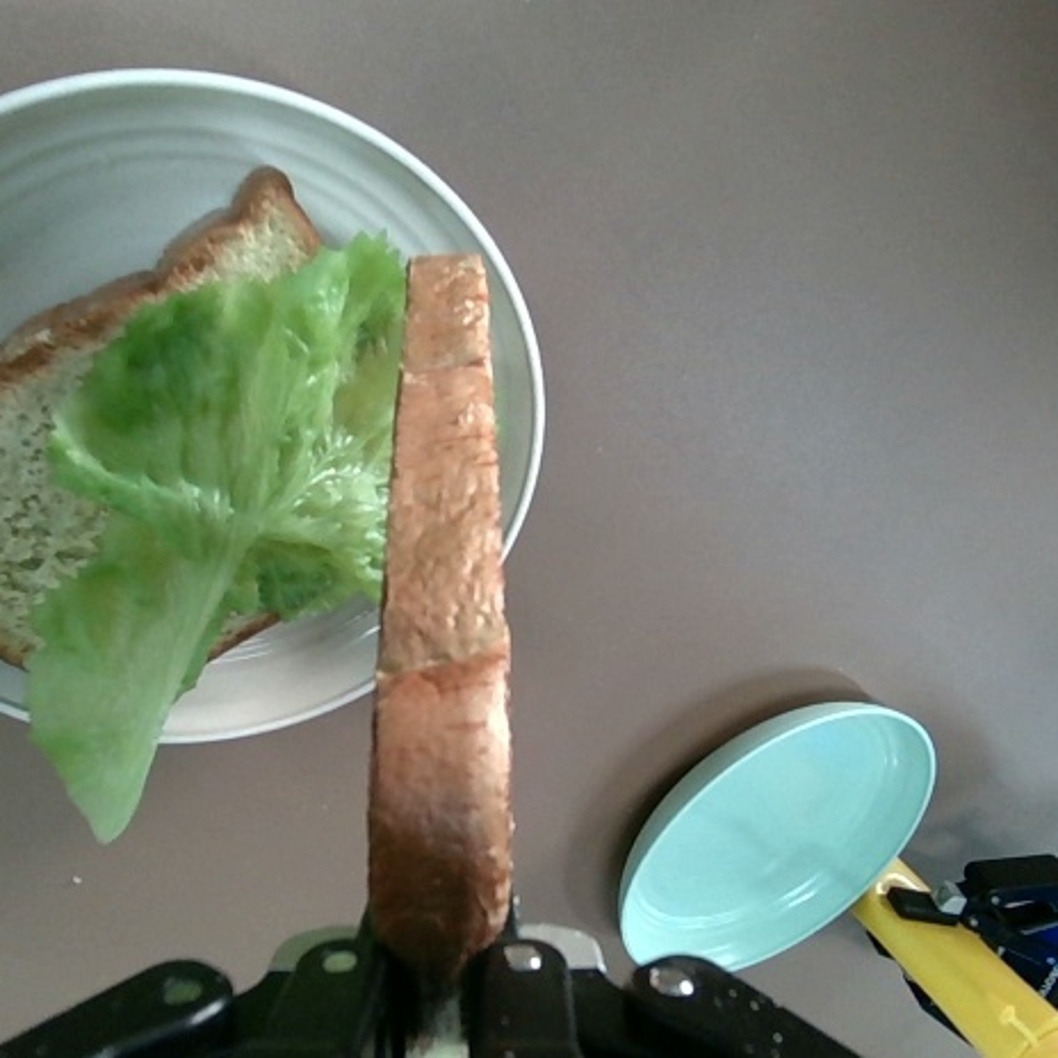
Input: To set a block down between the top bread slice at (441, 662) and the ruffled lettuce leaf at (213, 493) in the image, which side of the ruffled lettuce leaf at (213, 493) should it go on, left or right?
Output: Right
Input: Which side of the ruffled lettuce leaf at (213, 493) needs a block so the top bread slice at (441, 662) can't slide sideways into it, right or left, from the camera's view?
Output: Right
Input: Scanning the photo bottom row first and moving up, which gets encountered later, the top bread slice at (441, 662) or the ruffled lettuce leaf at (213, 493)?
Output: The ruffled lettuce leaf
